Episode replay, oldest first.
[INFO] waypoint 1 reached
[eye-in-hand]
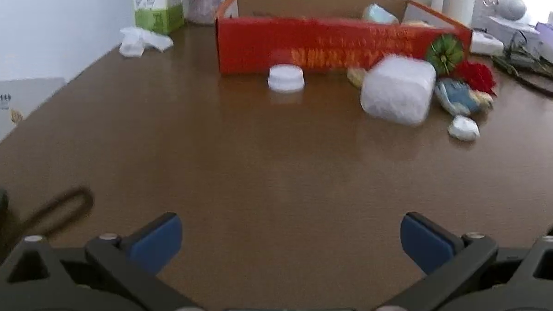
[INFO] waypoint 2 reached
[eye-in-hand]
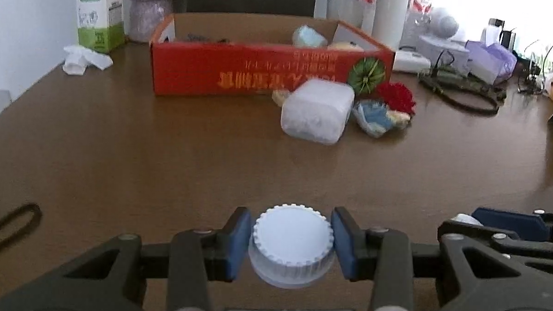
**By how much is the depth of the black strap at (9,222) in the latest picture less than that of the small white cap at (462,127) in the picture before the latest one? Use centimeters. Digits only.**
10.1

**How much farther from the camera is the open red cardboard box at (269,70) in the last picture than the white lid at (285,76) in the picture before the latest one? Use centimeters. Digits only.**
6.1

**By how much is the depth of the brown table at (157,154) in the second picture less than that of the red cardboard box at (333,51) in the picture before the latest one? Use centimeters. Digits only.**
8.8

